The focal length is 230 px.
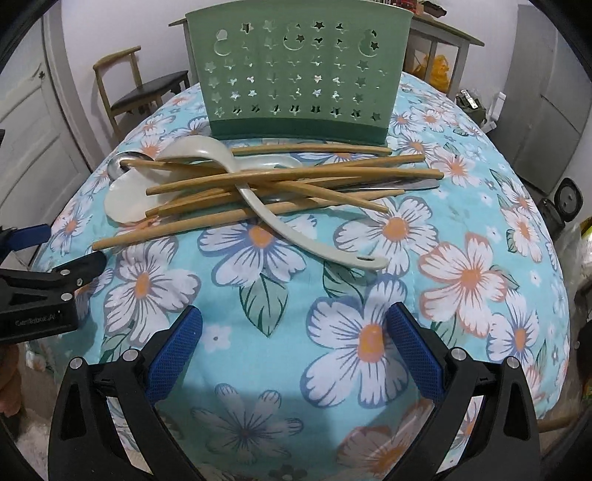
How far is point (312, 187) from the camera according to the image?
147mm

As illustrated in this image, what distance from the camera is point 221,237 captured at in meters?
0.14

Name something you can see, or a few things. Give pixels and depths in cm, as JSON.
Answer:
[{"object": "floral tablecloth", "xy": [462, 281], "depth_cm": 11.8}, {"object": "green perforated utensil holder", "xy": [296, 74], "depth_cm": 15.8}, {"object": "metal spoon", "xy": [120, 162], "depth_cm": 16.9}]

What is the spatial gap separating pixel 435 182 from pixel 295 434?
0.708ft

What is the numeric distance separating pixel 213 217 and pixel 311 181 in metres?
0.07

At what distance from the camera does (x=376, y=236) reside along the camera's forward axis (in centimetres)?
13.9

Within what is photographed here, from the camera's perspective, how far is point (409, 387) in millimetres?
88

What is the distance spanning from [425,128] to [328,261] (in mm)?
244

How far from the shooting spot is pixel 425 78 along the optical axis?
2.839 feet

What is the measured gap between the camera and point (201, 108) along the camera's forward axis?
271 mm

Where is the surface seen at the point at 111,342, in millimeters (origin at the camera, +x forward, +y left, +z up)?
(95, 109, -58)

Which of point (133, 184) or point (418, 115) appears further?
point (418, 115)

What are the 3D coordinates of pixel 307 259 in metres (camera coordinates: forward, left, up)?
(0.129, -0.008, -0.008)

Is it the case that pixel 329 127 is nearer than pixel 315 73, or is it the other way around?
pixel 315 73

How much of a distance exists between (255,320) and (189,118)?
27.8 centimetres

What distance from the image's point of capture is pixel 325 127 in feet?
0.65

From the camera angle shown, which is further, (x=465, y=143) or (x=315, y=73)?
(x=465, y=143)

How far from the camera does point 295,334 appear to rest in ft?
0.34
